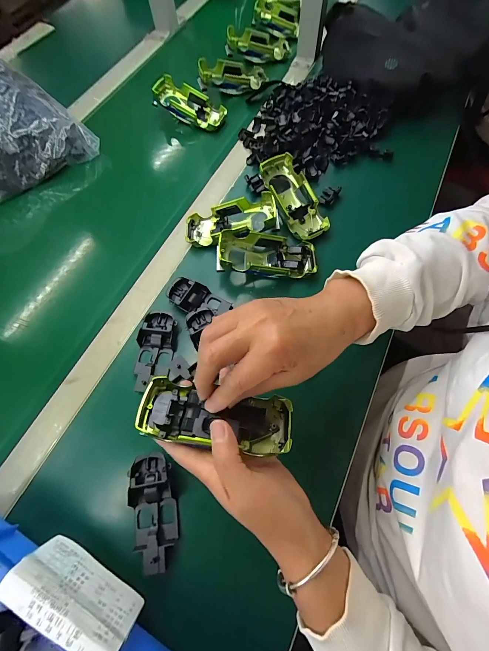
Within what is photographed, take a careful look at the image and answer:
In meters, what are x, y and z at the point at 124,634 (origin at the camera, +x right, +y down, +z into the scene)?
(-0.091, 0.234, 0.217)

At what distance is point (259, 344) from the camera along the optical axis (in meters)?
0.207

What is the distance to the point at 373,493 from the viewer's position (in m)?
0.317

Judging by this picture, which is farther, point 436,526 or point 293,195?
point 293,195

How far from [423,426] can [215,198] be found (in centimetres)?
43.1

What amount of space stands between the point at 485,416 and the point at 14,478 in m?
0.447

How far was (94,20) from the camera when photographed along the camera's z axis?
118.4cm

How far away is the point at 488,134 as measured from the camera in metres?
0.773

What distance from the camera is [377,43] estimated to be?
1.714ft

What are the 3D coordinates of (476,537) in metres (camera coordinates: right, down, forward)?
(0.145, 0.133, 0.180)

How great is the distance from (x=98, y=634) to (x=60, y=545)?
8.4cm

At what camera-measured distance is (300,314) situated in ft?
0.740

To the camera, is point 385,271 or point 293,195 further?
point 293,195

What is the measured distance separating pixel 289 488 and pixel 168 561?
0.480ft

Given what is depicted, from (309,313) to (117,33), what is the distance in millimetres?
1562

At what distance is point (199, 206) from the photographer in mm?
476

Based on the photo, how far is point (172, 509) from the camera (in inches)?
11.61

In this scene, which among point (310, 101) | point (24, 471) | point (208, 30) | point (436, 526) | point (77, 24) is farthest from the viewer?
point (77, 24)

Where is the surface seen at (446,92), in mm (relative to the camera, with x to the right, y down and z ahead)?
(341, -393, 484)

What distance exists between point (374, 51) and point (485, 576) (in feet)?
2.460

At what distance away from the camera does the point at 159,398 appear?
0.856 feet

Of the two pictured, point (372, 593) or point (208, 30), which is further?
point (208, 30)

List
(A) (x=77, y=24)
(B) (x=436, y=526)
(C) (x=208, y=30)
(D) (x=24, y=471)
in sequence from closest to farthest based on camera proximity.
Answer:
(B) (x=436, y=526) → (D) (x=24, y=471) → (C) (x=208, y=30) → (A) (x=77, y=24)
